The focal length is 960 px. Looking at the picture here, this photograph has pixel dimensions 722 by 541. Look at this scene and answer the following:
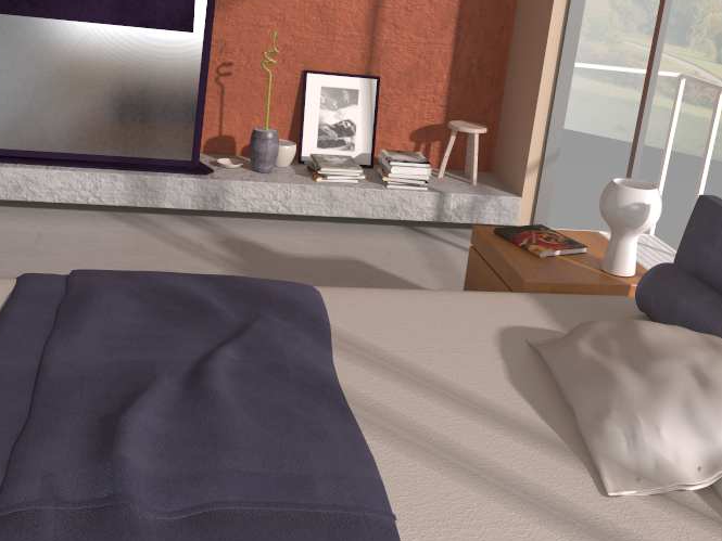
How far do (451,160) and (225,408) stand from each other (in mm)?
4111

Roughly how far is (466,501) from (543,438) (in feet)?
1.19

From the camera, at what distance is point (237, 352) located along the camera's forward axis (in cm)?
247

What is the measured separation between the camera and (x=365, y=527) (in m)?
1.86

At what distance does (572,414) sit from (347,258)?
276 centimetres

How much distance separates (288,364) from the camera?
2464mm

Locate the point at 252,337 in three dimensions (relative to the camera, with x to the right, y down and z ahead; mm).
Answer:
(-284, 176, 2566)

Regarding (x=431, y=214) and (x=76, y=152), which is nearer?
(x=76, y=152)

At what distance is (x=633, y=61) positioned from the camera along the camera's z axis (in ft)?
70.4

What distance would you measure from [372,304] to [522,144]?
2912mm

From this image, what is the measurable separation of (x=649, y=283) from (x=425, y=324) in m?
0.77

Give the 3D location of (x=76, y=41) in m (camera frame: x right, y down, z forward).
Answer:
(-1.46, -1.18, 4.97)

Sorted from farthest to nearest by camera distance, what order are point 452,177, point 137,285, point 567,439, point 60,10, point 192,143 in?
point 452,177
point 192,143
point 60,10
point 137,285
point 567,439

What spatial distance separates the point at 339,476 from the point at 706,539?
0.76 meters

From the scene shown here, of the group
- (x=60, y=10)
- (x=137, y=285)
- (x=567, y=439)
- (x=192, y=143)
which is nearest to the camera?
(x=567, y=439)

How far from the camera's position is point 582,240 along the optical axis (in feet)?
12.7

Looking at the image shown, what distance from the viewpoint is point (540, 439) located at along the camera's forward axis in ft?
7.48

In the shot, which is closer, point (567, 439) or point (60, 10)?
point (567, 439)

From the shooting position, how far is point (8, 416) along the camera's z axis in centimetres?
212

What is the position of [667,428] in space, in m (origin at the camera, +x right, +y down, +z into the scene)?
(0.70, 0.36, 2.17)

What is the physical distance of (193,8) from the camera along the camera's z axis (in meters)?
5.03

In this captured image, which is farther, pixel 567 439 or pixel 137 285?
pixel 137 285

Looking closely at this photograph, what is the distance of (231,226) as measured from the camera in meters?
5.38
